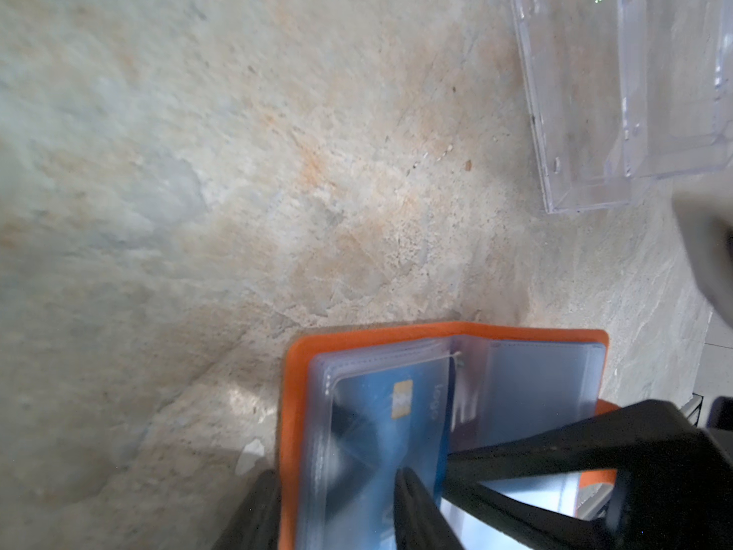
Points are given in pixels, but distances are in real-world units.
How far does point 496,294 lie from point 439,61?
9.0cm

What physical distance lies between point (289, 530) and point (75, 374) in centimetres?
6.8

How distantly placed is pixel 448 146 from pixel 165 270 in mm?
98

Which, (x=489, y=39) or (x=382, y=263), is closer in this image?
(x=382, y=263)

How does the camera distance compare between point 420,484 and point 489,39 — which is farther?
point 489,39

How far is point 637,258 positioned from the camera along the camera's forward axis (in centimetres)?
28.0

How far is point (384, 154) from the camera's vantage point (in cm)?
10.5

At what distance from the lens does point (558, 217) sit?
186 mm

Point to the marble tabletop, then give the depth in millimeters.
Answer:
(133, 235), 65 millimeters

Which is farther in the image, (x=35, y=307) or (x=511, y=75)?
(x=511, y=75)

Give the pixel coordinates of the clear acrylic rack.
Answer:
(602, 129)

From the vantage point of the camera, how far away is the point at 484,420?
0.131 metres

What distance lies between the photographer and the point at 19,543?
56 mm

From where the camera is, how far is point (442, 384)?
117 millimetres

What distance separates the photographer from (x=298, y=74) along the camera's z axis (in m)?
0.084

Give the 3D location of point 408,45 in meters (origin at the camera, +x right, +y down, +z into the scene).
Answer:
(0.012, -0.064, 0.106)

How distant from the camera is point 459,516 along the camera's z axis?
0.133 metres

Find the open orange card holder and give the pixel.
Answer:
(523,333)

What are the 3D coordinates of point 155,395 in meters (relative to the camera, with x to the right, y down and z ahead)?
(-0.047, 0.025, 0.070)

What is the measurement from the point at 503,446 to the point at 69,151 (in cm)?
14.4
